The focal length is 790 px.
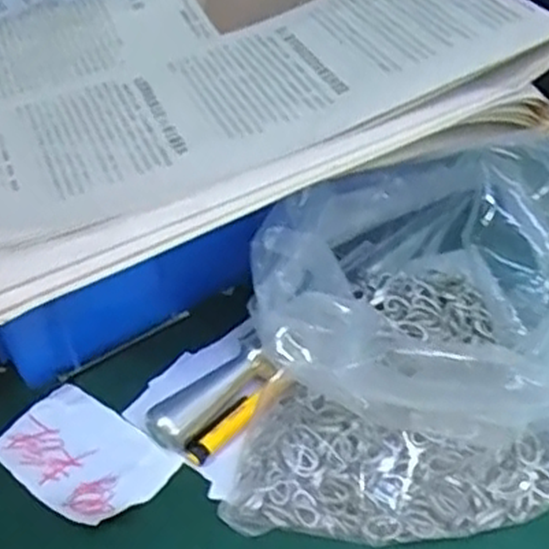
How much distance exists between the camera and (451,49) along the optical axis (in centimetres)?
34.8

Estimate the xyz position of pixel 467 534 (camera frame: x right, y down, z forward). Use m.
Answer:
(0.079, 0.106, 0.320)

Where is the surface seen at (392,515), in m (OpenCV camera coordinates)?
(0.048, 0.099, 0.322)

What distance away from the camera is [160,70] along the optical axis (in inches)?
15.01

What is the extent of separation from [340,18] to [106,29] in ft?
0.394

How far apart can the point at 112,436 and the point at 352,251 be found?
5.64 inches

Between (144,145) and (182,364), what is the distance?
111 mm

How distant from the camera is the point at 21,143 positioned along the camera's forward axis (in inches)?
13.81

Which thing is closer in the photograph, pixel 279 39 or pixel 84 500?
pixel 84 500

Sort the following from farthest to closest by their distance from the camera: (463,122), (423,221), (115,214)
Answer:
(423,221), (463,122), (115,214)

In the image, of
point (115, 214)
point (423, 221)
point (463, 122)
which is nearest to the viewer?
point (115, 214)

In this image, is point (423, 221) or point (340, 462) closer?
point (340, 462)

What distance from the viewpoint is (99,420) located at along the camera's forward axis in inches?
14.47

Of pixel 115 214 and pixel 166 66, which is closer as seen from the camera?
pixel 115 214

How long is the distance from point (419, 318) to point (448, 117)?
0.086m

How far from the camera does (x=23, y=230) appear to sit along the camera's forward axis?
1.024ft

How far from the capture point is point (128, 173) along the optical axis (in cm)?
33.0

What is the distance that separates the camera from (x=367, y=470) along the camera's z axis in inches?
12.84

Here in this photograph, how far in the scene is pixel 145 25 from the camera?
0.409 m

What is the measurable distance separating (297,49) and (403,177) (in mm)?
78

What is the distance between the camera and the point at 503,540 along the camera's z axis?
1.051 feet

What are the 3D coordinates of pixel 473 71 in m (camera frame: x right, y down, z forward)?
(0.083, -0.084, 0.338)

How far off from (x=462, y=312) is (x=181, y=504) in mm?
149
